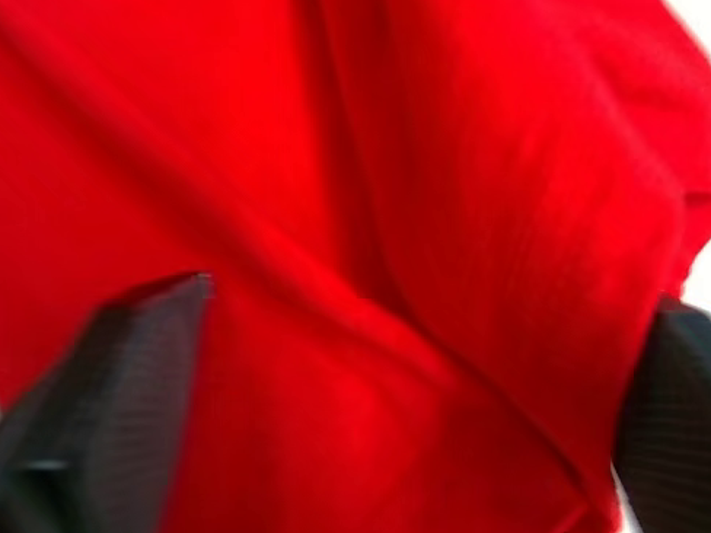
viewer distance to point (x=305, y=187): 10.6 centimetres
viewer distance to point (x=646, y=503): 7.1 centimetres
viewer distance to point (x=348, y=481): 9.2 centimetres
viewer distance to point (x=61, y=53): 10.2 centimetres
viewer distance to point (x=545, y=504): 8.5 centimetres
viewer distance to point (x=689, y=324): 6.8 centimetres
